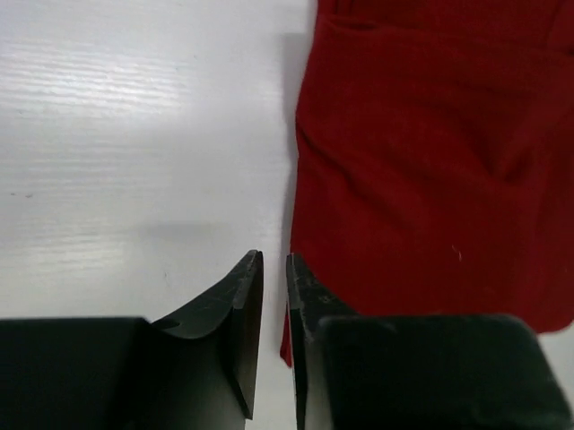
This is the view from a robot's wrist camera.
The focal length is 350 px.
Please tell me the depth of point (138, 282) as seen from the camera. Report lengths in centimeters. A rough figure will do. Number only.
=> 21
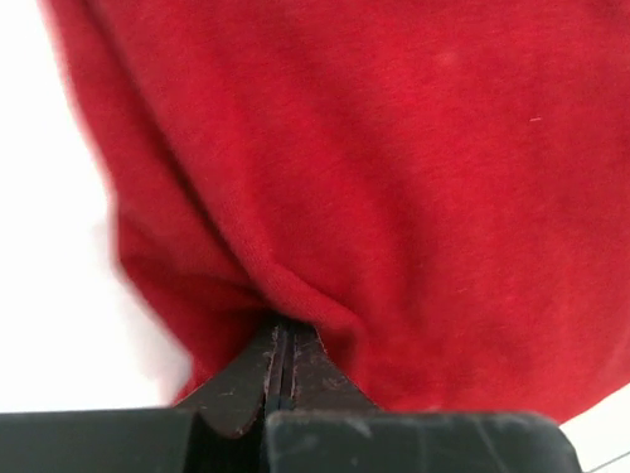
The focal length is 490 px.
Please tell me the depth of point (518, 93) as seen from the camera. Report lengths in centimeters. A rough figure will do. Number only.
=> 14
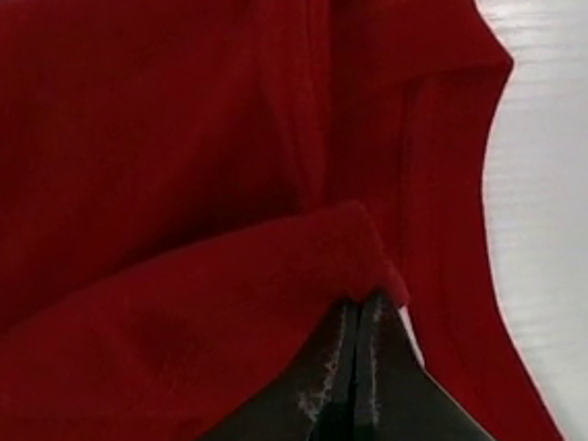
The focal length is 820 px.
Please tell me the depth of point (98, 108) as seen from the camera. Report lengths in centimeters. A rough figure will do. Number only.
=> 21
